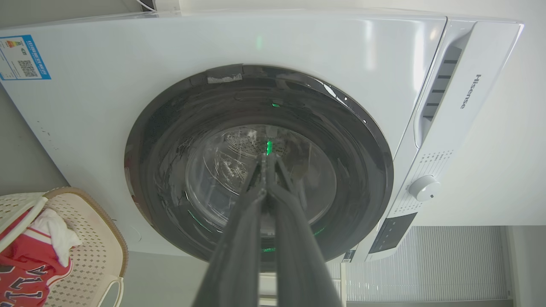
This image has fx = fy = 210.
How do the spot at x=111, y=68 and the spot at x=65, y=167 compare, which is closer to the camera? -> the spot at x=111, y=68
At what distance from the camera does the spot at x=207, y=193 appear? (in metres) -> 0.471 m
How much farther away does the spot at x=314, y=199 sit than the spot at x=482, y=52? (in metres) -> 0.175 m
Depth reading at the spot at x=465, y=118? (in metres) -> 0.349 m
please estimate depth for the spot at x=194, y=119
(in metres) -> 0.324 m
Q: distance between the spot at x=207, y=193 and the spot at x=65, y=167? (in metres) -> 0.331 m
